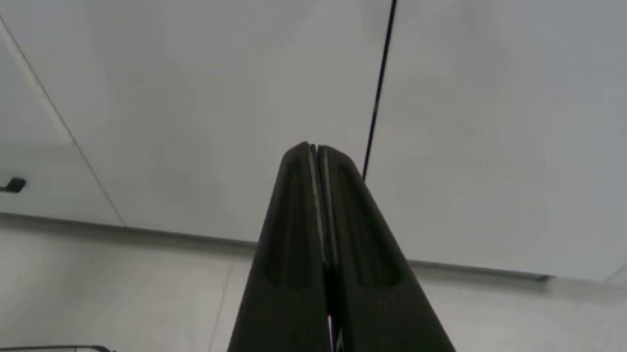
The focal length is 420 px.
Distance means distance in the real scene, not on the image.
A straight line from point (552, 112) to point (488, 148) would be 8 cm long.
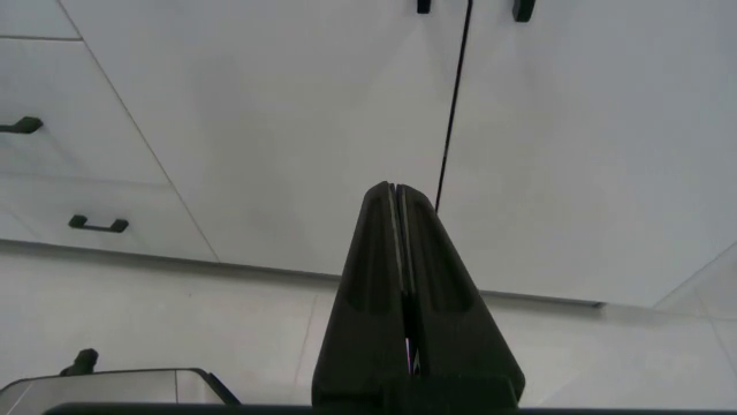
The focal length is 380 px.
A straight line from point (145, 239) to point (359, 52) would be 57 cm long.
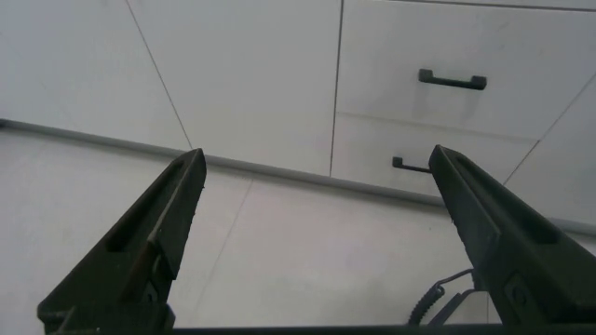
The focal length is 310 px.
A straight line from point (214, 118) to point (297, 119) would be 20 cm long.
